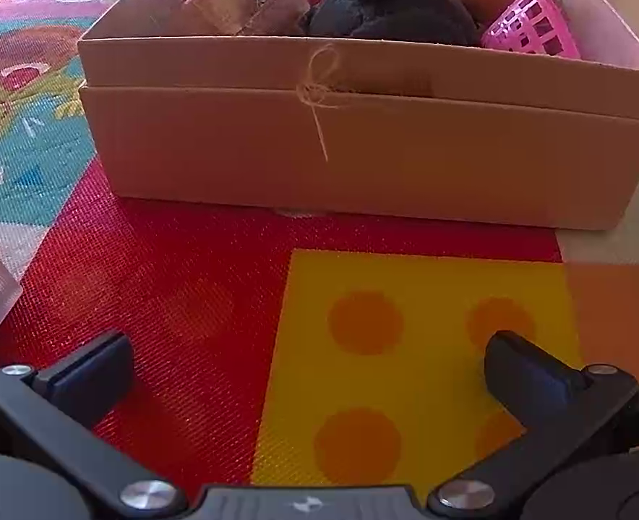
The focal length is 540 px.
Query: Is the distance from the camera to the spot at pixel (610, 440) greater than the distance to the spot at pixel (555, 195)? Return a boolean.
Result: False
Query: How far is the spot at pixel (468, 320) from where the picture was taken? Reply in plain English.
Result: Along the camera's viewing axis, the spot at pixel (468, 320) is 16.9 cm out.
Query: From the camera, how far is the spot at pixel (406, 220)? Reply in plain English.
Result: Relative to the camera, the spot at pixel (406, 220) sits at a depth of 19.8 cm.
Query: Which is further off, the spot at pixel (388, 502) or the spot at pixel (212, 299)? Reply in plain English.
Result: Of the spot at pixel (388, 502) and the spot at pixel (212, 299), the one farther from the camera is the spot at pixel (212, 299).
